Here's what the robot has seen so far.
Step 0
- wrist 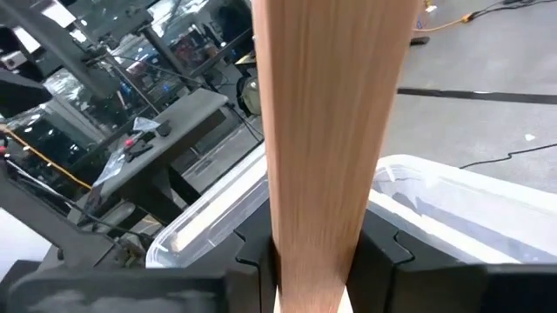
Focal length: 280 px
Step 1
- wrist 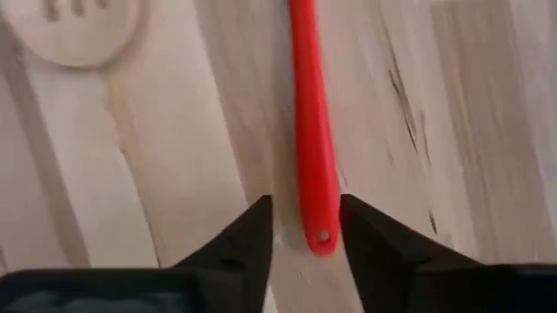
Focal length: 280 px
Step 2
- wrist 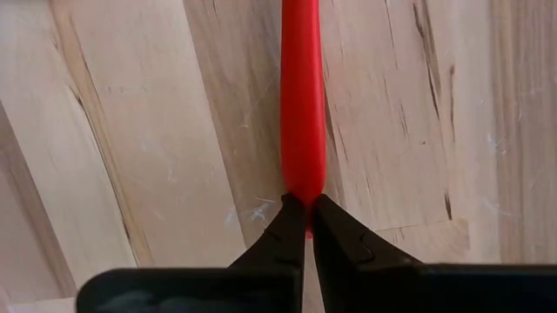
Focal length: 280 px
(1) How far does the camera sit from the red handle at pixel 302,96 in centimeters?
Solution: 9 cm
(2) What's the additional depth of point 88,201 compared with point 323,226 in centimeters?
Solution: 4 cm
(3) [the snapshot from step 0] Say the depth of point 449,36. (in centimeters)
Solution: 260 cm
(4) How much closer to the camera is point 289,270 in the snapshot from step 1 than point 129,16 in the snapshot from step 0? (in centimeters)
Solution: 94 cm
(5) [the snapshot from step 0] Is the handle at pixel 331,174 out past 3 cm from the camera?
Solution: Yep
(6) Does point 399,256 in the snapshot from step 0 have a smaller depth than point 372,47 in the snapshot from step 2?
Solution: Yep
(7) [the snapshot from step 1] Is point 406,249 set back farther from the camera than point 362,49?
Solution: Nope
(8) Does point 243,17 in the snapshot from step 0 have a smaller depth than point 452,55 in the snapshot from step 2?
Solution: Nope
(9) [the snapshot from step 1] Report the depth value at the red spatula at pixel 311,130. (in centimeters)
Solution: 12 cm
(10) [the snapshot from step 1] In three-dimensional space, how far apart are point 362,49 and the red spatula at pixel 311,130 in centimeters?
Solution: 5 cm
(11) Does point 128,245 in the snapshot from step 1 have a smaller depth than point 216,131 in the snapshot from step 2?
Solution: Nope
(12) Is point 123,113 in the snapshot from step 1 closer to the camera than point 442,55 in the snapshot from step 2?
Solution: Nope
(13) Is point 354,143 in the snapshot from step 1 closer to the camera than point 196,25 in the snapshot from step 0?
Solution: Yep
